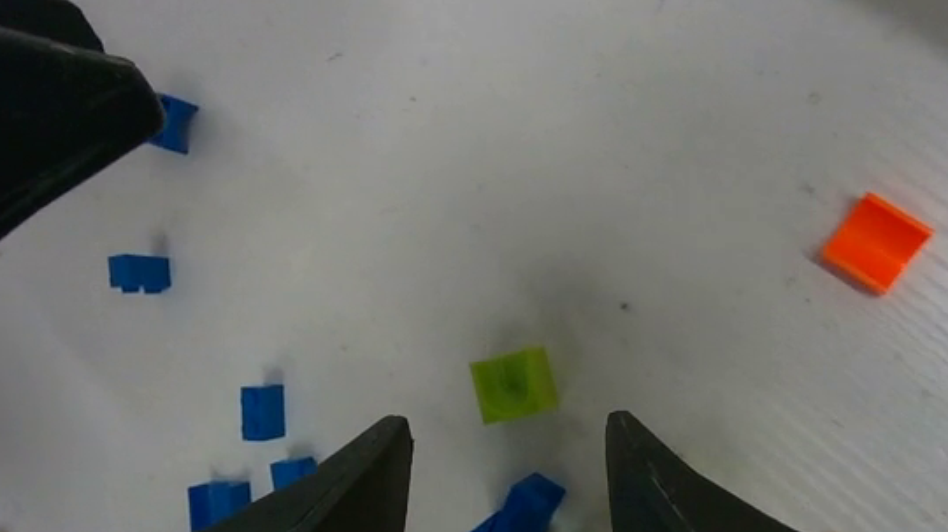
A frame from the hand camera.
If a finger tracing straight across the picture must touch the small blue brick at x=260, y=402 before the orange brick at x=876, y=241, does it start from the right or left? left
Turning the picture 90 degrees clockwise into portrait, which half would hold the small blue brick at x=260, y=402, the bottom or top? top
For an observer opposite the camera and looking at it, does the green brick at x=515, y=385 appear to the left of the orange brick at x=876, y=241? no
